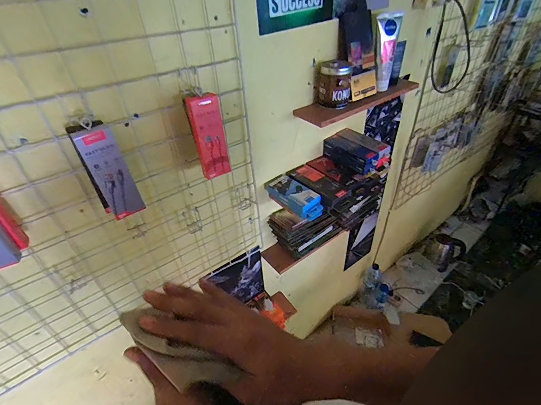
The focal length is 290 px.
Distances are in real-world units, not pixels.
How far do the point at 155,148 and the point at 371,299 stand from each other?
1397 mm

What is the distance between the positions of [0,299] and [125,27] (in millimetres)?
517

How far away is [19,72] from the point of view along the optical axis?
0.40m

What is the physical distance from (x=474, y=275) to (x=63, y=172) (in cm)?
210.4

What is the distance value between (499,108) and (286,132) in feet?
4.77

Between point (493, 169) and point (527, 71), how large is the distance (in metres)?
0.62

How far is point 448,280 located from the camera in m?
1.74

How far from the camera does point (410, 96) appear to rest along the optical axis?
1.07 m

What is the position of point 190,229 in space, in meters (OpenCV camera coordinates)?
(-0.188, 0.063, 0.692)

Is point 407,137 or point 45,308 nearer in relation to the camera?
point 45,308

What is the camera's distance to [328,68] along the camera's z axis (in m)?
0.68

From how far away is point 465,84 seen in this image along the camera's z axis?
128.2cm

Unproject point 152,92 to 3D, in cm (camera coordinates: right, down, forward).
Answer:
(-20.5, -19.2, 51.0)

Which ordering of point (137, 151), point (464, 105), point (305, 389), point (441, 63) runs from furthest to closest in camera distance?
point (464, 105), point (441, 63), point (137, 151), point (305, 389)

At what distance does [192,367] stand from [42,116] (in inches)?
16.63

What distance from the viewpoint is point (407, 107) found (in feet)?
3.53

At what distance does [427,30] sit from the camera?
3.103 ft

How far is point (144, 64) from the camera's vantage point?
0.47 meters

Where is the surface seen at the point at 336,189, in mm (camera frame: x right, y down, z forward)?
(168, -33, 747)

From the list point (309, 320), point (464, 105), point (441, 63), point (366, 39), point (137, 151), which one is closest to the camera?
point (137, 151)

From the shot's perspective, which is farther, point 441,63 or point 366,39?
point 441,63

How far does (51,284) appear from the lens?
0.57 meters

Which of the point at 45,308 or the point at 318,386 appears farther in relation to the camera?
the point at 45,308
